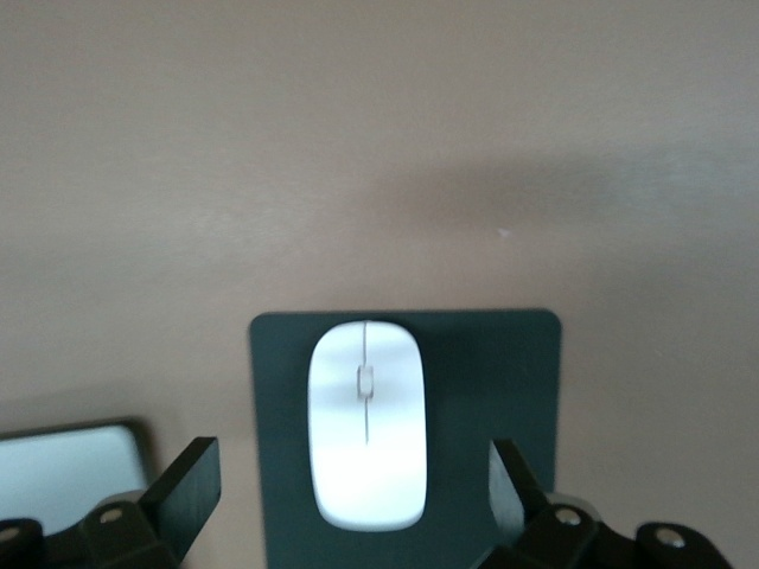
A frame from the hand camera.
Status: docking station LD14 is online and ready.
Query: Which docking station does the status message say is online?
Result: The docking station that is online is LD14.
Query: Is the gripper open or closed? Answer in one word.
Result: Open
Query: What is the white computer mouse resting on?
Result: A dark mouse pad
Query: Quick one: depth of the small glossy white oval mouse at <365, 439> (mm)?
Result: The small glossy white oval mouse at <365, 439> sits about 232 mm away.
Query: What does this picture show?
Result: A white computer mouse rests on a dark mouse pad on a plain beige-grey surface, with two black gripper fingers at the bottom and part of a pale, dark-edged object at the lower left.
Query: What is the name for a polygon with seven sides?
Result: A polygon with seven sides is called a heptagon.
